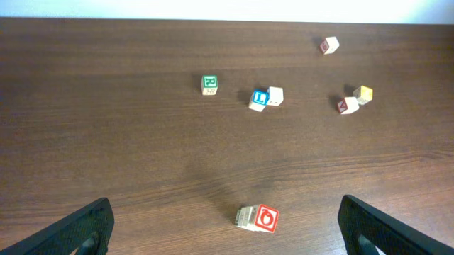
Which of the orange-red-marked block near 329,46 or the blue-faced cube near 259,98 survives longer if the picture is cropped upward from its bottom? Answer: the orange-red-marked block
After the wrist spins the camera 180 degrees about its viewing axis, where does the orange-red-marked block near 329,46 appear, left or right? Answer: left
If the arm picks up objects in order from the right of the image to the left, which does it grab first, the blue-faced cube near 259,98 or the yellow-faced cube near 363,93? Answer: the yellow-faced cube
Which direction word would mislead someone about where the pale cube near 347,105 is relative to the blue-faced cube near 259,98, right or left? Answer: left
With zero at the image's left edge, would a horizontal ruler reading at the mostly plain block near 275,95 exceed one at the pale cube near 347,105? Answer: no
